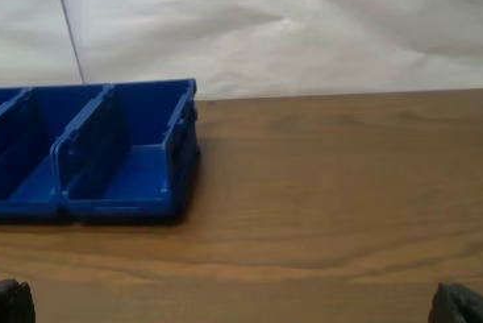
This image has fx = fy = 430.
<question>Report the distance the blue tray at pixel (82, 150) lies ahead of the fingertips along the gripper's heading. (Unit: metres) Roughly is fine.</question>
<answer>0.27 m</answer>
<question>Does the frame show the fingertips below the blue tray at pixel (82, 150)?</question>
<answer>Yes</answer>
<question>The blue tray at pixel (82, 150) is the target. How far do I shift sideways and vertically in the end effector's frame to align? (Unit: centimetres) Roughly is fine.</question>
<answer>Left: 15 cm, then down: 11 cm</answer>
